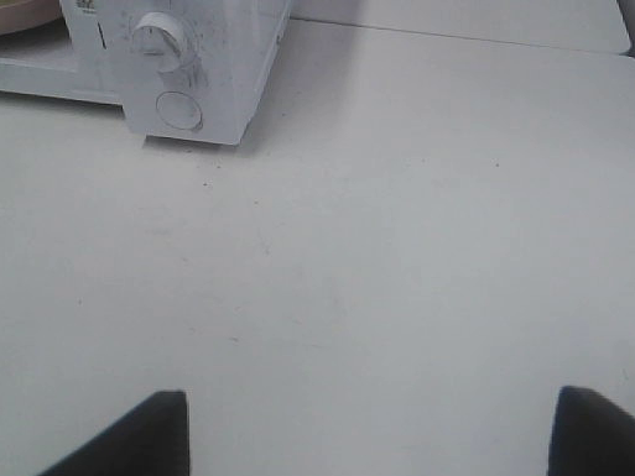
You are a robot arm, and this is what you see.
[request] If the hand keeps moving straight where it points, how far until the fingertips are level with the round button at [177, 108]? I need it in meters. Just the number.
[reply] 0.41
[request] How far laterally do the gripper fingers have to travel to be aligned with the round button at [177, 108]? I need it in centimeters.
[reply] left 14
